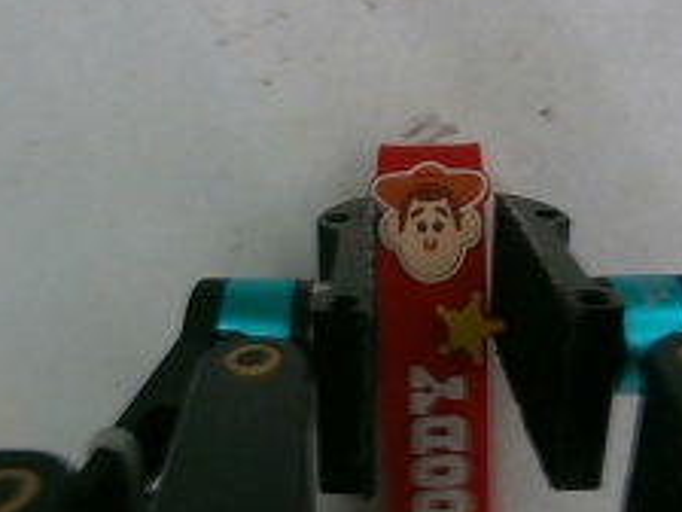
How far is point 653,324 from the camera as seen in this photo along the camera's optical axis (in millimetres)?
71

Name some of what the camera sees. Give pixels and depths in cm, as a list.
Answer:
- word WOODY (442, 480): 8.6 cm

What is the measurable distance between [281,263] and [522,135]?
1.85 inches

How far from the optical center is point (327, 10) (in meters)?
0.118

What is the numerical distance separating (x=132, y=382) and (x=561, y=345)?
71 mm

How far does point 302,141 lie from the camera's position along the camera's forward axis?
0.378 feet

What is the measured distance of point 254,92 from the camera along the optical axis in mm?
117

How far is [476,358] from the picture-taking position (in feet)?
0.280

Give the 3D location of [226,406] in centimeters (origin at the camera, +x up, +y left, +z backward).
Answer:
(-1.4, 1.0, -6.2)

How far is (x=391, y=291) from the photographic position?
8.6 cm

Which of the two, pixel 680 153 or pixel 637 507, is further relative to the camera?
pixel 680 153

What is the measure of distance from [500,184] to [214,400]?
68 mm

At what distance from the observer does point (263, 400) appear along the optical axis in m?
0.063

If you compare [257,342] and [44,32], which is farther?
[44,32]

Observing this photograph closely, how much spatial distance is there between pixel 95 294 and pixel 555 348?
7.7 cm

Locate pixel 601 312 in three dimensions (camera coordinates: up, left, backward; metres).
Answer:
(-0.006, -0.027, -0.068)

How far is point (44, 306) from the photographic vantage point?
113 mm
